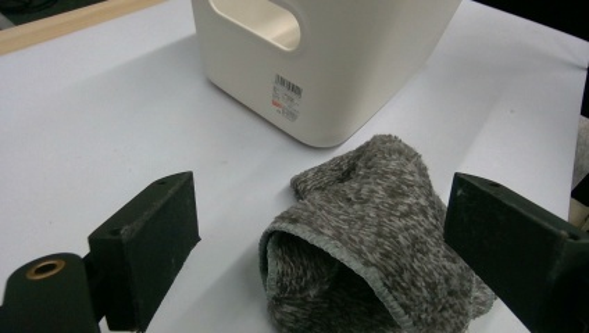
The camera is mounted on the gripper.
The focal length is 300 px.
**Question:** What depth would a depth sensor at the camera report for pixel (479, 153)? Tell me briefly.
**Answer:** It's about 0.291 m away.

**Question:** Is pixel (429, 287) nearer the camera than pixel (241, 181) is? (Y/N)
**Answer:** Y

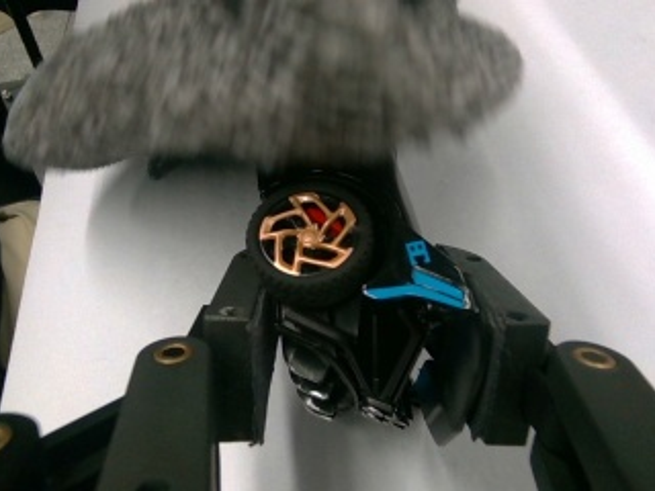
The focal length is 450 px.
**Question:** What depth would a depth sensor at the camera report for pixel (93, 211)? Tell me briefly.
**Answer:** It's about 0.163 m away.

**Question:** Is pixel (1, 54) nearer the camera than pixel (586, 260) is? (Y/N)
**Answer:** N

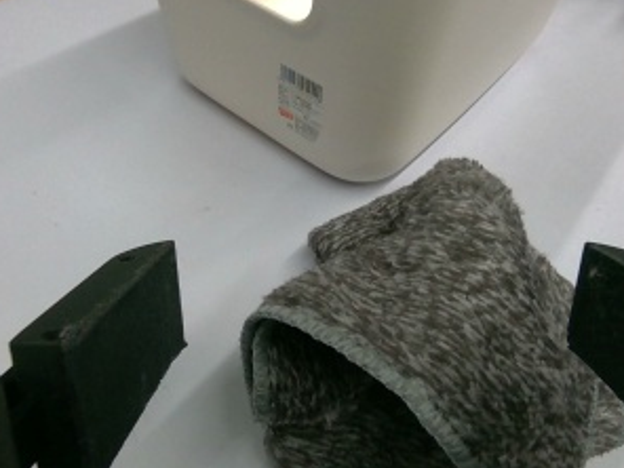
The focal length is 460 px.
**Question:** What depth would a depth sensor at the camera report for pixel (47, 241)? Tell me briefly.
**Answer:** It's about 0.225 m away.

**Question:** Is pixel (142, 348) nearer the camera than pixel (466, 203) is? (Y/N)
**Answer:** Y

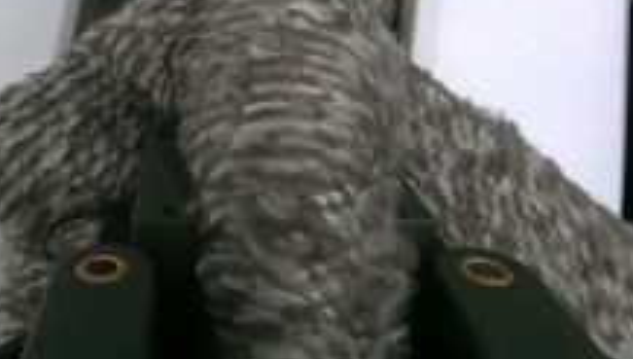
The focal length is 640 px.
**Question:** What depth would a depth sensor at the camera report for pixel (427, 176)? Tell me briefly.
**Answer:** It's about 0.099 m away.

